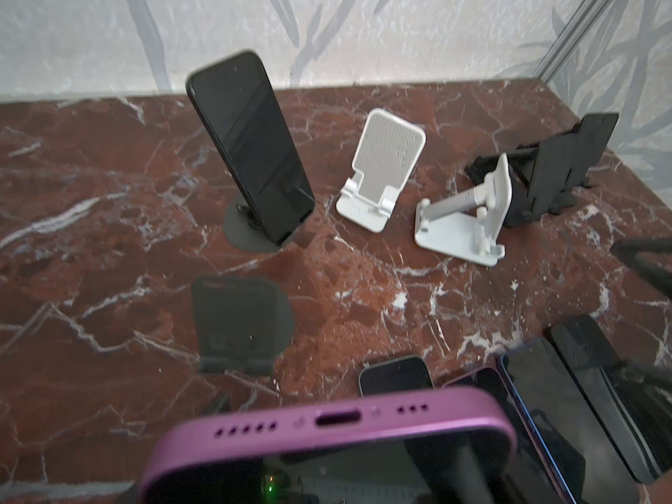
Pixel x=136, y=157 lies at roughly 35 cm from the camera.
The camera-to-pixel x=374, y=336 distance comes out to 29 cm.
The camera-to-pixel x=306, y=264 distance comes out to 32 cm.
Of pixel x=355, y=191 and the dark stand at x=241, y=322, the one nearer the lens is the dark stand at x=241, y=322.
